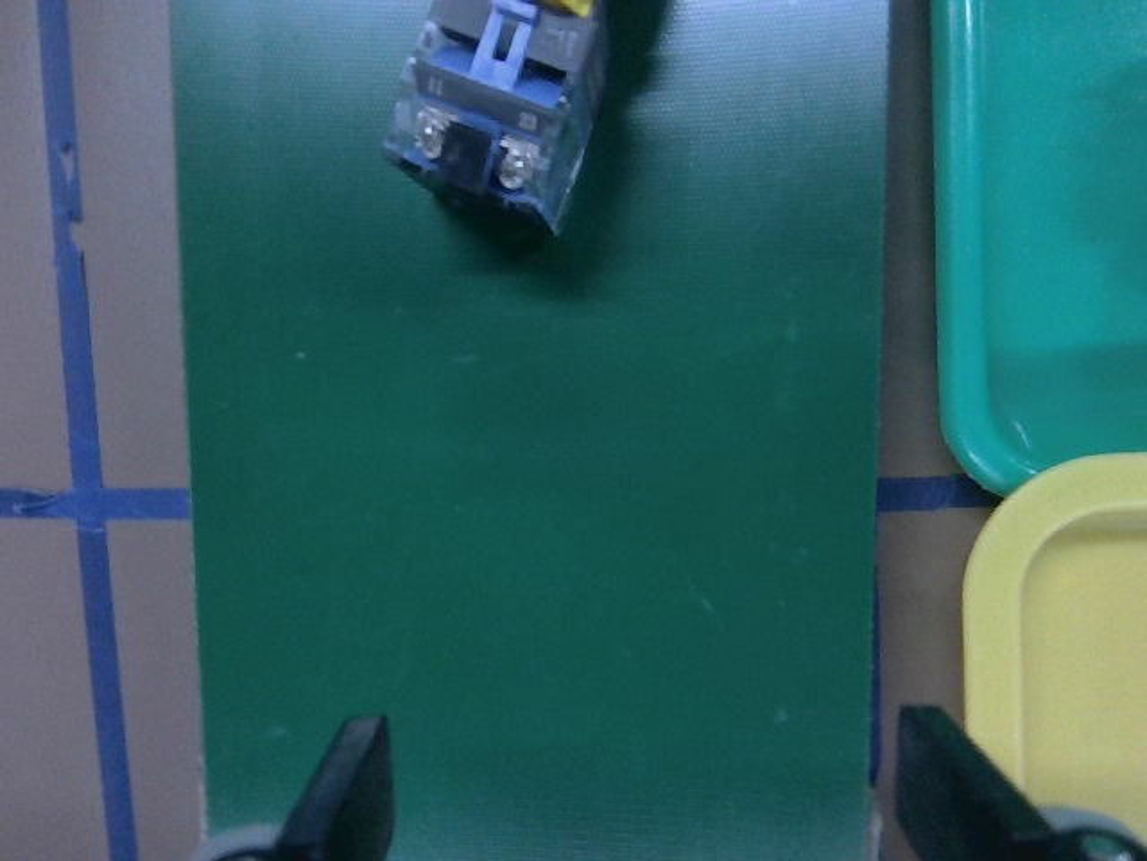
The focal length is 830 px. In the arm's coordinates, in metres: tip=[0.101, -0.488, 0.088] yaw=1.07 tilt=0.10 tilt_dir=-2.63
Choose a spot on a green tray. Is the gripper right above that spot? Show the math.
Green tray: pixel (1042, 81)
Spot straight below the gripper: (641, 697)
Offset right in the image ≈ 0.111 m
Offset up in the image ≈ 0.150 m
Image right, in the arm's axes = (cos(yaw), sin(yaw)) = (cos(1.07), sin(1.07)) = (0.480, 0.877)
Image up, in the arm's axes = (-sin(yaw), cos(yaw)) = (-0.877, 0.480)
Move = offset right × image right + offset up × image up = 0.111 × (0.480, 0.877) + 0.150 × (-0.877, 0.480) = (-0.078, 0.169) m
Target = tip + move = (0.101, -0.488) + (-0.078, 0.169) = (0.023, -0.319) m
Length of the move = √((-0.078)² + 0.169²) = 0.186 m
Lined up (within 0.02 m)? 0.186 ≥ 0.02, so no
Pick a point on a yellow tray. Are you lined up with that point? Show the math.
Yellow tray: pixel (1058, 565)
Spot straight below the gripper: (641, 697)
Offset right in the image ≈ 0.118 m
Offset up in the image ≈ 0.014 m
Image right, in the arm's axes = (cos(yaw), sin(yaw)) = (cos(1.07), sin(1.07)) = (0.480, 0.877)
Image up, in the arm's axes = (-sin(yaw), cos(yaw)) = (-0.877, 0.480)
Move = offset right × image right + offset up × image up = 0.118 × (0.480, 0.877) + 0.014 × (-0.877, 0.480) = (0.044, 0.110) m
Target = tip + move = (0.101, -0.488) + (0.044, 0.110) = (0.145, -0.378) m
Length of the move = √(0.044² + 0.110²) = 0.118 m
Lined up (within 0.02 m)? 0.118 ≥ 0.02, so no
